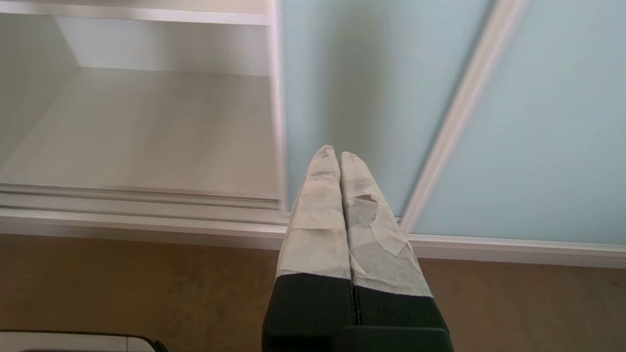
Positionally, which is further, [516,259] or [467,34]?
[516,259]

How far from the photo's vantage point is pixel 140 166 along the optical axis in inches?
34.75

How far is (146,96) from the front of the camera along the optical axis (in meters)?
1.058

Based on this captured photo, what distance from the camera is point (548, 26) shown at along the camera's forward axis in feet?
1.330

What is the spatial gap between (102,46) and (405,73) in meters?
1.026

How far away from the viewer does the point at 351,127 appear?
22.85 inches

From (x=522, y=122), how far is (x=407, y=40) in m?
0.220

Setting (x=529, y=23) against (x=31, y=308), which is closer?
(x=529, y=23)

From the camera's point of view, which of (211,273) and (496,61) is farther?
(211,273)

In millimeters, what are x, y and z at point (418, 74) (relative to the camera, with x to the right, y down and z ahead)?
(150, -143, 494)

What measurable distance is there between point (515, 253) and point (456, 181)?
1.126ft

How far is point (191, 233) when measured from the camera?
805 millimetres

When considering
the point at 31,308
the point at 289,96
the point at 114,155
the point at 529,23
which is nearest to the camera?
the point at 529,23

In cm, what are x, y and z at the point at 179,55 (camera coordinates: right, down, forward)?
(-42.8, -38.6, 109.8)

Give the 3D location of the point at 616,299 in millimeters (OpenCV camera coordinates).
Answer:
(733, 298, 839)

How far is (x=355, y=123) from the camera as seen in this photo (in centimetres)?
57.4

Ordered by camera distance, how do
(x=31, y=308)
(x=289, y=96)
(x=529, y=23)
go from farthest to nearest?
(x=31, y=308) → (x=289, y=96) → (x=529, y=23)

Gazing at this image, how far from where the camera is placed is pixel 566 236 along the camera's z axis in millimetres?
776

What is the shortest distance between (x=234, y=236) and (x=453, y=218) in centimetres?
48.9

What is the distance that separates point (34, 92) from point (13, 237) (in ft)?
1.340

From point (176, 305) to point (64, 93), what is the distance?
0.775m

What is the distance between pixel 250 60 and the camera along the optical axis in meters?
1.110

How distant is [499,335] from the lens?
758 mm
